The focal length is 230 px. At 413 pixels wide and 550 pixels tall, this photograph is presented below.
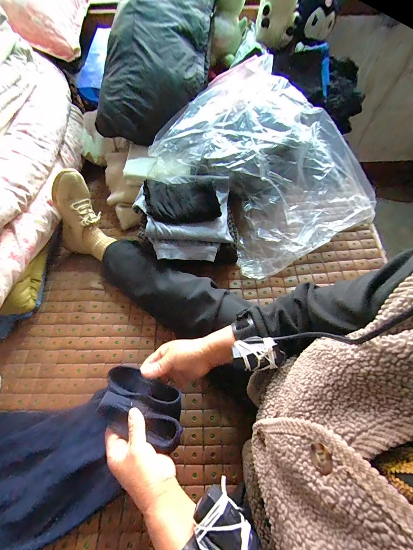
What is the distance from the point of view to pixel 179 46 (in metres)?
0.65

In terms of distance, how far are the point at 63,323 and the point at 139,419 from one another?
0.38m

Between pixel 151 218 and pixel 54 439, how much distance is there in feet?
1.63

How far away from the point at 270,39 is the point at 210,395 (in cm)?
124.3

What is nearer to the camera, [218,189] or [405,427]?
[405,427]

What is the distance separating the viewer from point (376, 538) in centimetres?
15.3

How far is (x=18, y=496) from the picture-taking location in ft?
1.39

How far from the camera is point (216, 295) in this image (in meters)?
0.49

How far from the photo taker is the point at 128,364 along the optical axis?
0.55 m

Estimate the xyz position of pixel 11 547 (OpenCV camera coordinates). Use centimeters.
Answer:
(-33.1, 46.4, 39.8)

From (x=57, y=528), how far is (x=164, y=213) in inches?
24.73

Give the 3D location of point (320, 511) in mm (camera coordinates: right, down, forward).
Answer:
(94, 195, 192)

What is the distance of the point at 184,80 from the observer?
63.9 cm

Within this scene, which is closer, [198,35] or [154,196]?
[154,196]

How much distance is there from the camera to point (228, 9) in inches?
31.60

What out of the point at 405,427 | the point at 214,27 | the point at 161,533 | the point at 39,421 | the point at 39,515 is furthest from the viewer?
the point at 214,27

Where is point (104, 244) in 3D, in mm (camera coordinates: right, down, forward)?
(-278, -84, 641)

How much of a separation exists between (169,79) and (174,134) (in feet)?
0.54

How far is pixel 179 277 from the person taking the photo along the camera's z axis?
524 mm

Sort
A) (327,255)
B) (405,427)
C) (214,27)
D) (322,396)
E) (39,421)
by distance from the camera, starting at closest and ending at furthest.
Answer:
(405,427) < (322,396) < (39,421) < (327,255) < (214,27)

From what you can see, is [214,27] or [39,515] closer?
[39,515]

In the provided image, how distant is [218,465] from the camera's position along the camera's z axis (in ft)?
1.52

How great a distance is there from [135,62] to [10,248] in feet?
1.90
